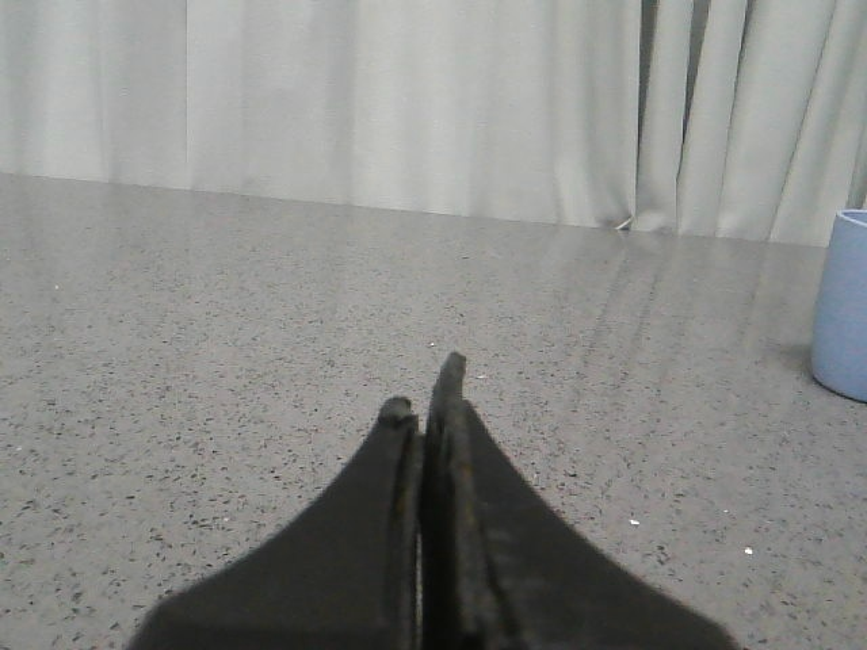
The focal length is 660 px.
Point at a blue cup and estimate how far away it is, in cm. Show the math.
Pixel: (843, 324)
Edge pixels: (839, 211), (839, 394)
Span in the image = 394 - 211 = 183 px
True span ≈ 11.1 cm
Depth = focal length × true span / span in the image = 660 × 11.1 / 183 = 40.0 cm
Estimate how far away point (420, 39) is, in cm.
72.4
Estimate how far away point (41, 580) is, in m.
0.211
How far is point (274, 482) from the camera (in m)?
0.271
